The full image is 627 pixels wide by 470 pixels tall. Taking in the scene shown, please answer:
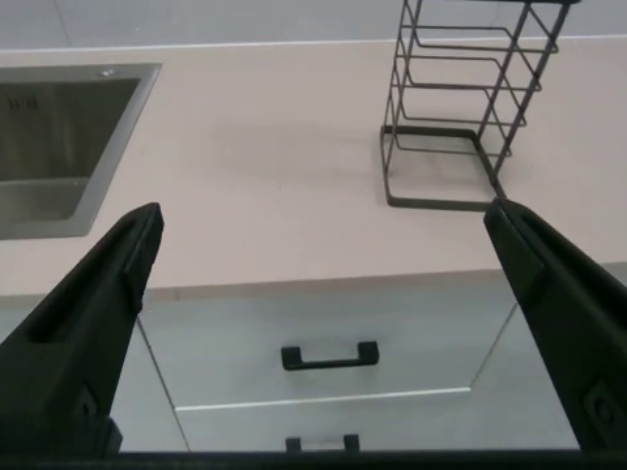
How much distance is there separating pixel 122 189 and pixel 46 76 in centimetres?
36.2

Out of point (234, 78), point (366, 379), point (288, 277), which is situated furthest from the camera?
point (234, 78)

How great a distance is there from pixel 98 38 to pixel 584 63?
836mm

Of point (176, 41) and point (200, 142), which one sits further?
point (176, 41)

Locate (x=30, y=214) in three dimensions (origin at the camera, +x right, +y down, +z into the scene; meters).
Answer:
(-0.440, -0.031, 0.641)

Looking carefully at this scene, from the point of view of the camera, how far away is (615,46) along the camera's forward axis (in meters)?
0.828

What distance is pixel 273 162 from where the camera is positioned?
18.53 inches

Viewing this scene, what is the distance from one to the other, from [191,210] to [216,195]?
3.2 cm

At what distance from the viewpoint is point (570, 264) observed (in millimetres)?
101

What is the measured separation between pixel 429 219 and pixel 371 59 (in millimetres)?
427

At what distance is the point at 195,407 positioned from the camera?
0.490m

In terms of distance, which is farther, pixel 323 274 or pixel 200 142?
pixel 200 142

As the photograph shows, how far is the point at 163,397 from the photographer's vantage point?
0.468 m

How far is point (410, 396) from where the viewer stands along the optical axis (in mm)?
512

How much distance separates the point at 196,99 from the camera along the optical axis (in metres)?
0.588

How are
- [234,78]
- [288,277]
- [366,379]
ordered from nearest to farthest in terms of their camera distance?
[288,277], [366,379], [234,78]

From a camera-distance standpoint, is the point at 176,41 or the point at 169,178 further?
the point at 176,41

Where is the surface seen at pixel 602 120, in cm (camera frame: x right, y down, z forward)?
(38.0, -15.0, 57.6)

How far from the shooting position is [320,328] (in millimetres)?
400

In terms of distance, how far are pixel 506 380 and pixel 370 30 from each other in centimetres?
62.2

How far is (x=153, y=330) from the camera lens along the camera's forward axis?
38.1 centimetres

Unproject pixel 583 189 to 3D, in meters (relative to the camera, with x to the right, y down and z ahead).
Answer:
(0.278, -0.046, 0.451)

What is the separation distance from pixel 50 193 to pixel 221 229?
454mm
